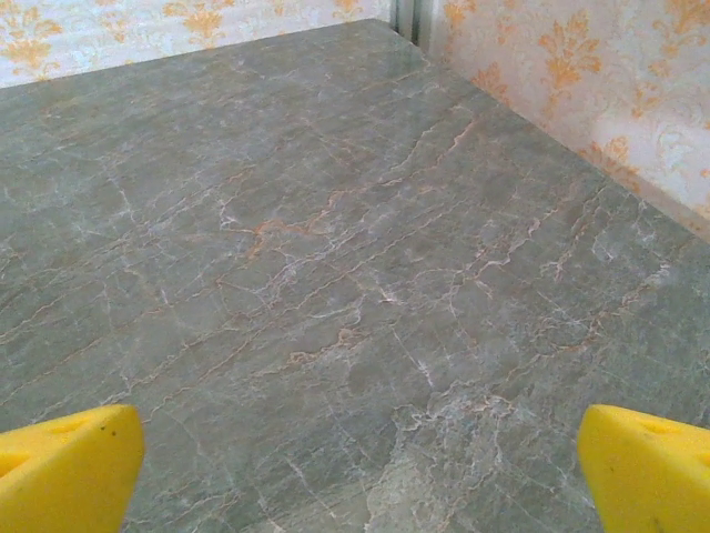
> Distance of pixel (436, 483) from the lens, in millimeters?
about 150 mm
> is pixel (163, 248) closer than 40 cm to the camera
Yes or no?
yes
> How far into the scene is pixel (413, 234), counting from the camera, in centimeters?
about 23.4 cm
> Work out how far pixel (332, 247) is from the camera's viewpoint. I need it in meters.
about 0.228 m
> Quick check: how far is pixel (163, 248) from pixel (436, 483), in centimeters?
about 17.4 cm
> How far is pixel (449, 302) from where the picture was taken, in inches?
about 8.0 in
